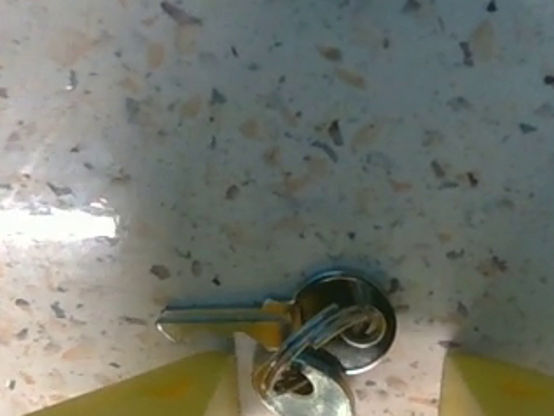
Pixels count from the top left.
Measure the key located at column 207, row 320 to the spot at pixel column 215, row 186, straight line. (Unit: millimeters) As the crow flies, the key located at column 207, row 320 to the spot at pixel column 215, row 186 is 19 mm.
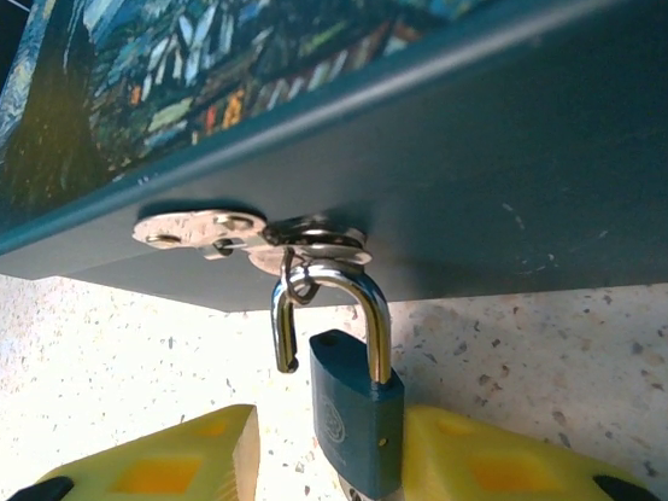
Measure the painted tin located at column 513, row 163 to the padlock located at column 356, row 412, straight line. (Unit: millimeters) As the crow flies, the painted tin located at column 513, row 163 to the padlock located at column 356, row 412 is 58 mm.
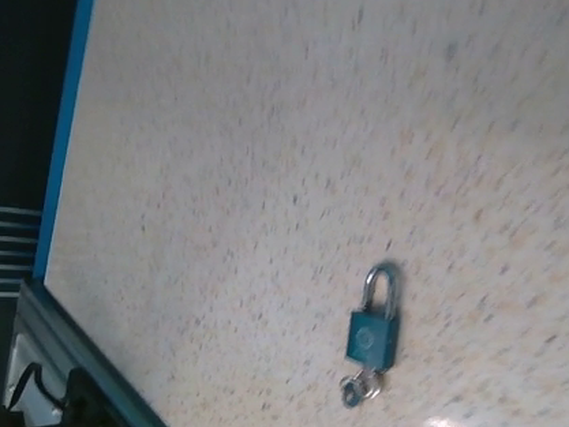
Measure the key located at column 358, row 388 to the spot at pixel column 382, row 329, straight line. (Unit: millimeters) As the crow flies, the key located at column 358, row 388 to the spot at pixel column 382, row 329 is 35 mm.
